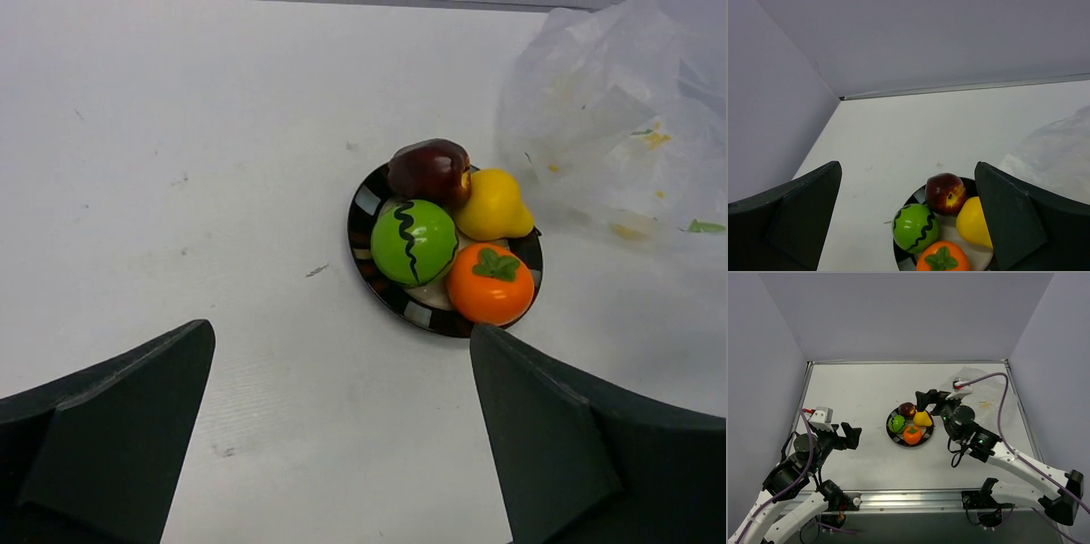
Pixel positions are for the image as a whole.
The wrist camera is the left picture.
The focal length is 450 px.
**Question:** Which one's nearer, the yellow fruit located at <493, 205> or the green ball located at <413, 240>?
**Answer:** green ball

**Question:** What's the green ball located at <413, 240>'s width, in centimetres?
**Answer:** 7.7

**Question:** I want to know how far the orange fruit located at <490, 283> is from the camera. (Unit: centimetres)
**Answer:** 40.0

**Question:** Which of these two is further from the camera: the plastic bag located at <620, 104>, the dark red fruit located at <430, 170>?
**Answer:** plastic bag

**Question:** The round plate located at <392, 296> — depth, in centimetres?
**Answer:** 42.4

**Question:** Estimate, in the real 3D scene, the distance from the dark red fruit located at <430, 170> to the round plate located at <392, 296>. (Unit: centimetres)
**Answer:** 12.6

